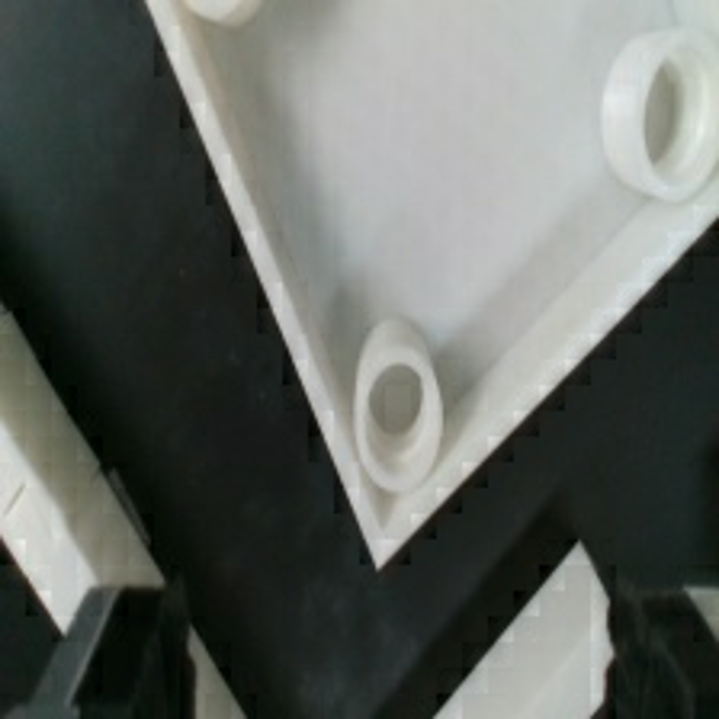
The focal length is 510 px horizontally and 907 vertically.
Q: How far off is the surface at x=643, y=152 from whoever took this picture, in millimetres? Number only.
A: 177
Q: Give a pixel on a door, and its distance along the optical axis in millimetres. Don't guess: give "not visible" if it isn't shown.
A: not visible
